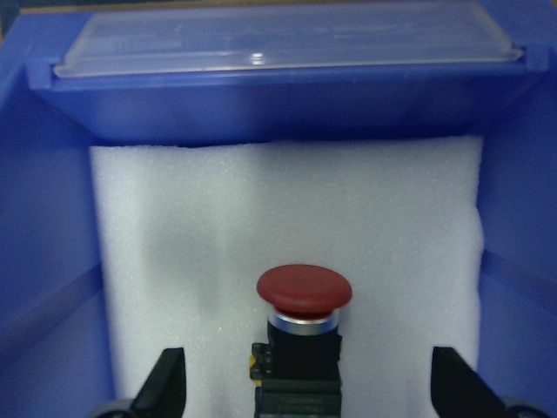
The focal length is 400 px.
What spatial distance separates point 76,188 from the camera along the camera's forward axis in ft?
0.53

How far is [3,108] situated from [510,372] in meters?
0.21

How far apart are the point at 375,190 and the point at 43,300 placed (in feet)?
0.45

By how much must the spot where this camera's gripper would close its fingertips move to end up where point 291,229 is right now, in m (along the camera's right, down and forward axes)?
(-0.007, -0.049, 0.020)

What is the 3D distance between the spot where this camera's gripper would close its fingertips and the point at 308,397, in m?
0.02

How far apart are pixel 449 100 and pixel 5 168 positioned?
153 millimetres

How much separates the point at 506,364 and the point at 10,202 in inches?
7.66

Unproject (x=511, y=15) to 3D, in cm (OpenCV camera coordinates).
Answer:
(8.3, -7.1, 14.5)

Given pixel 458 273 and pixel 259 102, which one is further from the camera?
pixel 458 273

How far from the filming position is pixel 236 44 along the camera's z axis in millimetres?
140

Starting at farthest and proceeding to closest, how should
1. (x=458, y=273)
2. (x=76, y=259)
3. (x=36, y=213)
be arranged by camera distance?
1. (x=458, y=273)
2. (x=76, y=259)
3. (x=36, y=213)

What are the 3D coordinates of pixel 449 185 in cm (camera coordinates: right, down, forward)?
(7.4, -1.1, 17.7)

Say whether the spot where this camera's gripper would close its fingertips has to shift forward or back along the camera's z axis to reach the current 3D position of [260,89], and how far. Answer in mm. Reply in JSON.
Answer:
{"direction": "back", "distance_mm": 19}

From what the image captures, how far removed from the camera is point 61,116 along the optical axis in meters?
0.15

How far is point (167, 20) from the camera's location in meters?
0.15

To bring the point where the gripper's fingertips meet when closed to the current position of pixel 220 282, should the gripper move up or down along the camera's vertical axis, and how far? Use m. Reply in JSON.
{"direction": "up", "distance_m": 0.025}

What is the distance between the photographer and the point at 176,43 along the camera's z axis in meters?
0.14

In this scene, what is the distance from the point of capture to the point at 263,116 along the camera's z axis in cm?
15.8

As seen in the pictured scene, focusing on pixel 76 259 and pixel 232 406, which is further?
pixel 232 406

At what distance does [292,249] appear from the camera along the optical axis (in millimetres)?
181

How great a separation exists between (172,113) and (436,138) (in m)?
0.11

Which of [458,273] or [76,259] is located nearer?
[76,259]

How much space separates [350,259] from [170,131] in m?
0.10

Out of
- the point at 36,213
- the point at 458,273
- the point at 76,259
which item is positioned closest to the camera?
the point at 36,213

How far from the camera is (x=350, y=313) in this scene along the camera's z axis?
7.35 inches

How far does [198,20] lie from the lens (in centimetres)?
14.9

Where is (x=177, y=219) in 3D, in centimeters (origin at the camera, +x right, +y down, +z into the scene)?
(-4.5, 0.4, 17.8)
